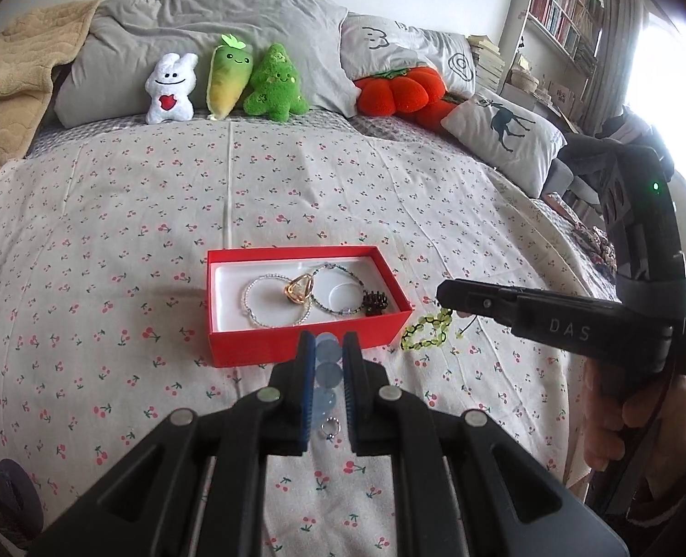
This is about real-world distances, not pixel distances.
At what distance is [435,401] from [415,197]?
38.5cm

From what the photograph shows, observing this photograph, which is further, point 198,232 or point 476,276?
point 476,276

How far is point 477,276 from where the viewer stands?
16.04 inches

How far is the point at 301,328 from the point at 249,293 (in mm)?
65

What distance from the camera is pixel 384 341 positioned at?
281 mm

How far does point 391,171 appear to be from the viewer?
1.713ft

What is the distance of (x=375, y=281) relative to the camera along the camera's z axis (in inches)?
11.62

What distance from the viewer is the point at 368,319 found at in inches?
9.25

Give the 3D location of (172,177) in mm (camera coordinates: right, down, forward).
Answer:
(-258, -154, 352)

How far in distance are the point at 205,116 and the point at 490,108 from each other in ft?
2.845

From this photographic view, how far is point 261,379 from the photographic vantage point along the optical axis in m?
0.229

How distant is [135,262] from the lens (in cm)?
25.7

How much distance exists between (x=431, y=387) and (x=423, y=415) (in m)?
0.217

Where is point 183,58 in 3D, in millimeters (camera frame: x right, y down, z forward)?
(-359, -505, 418)

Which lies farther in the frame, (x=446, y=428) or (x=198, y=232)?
(x=198, y=232)

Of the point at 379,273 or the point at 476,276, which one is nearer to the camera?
the point at 379,273

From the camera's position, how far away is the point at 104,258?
0.804 feet

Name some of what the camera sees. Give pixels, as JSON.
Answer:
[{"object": "yellow-green bead bracelet", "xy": [424, 331]}]
